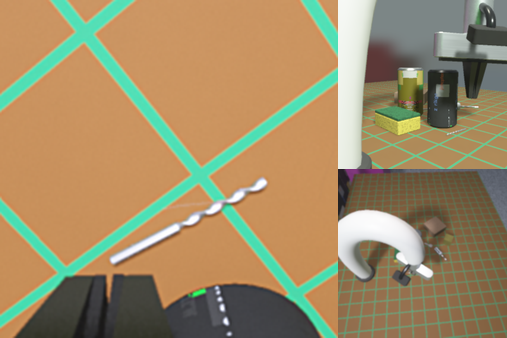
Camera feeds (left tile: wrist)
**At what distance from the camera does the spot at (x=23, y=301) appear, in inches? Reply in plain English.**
Measured from the camera, the spot at (x=23, y=301) is 7.5 inches away.

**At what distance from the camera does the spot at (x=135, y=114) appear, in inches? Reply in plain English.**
Measured from the camera, the spot at (x=135, y=114) is 6.7 inches away.

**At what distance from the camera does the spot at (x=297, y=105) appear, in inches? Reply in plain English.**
Measured from the camera, the spot at (x=297, y=105) is 6.8 inches away.

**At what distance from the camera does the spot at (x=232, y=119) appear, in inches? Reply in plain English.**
Measured from the camera, the spot at (x=232, y=119) is 6.8 inches away.

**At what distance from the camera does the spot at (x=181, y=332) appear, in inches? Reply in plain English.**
Measured from the camera, the spot at (x=181, y=332) is 6.7 inches away.

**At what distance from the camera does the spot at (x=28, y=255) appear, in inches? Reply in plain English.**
Measured from the camera, the spot at (x=28, y=255) is 7.2 inches away.

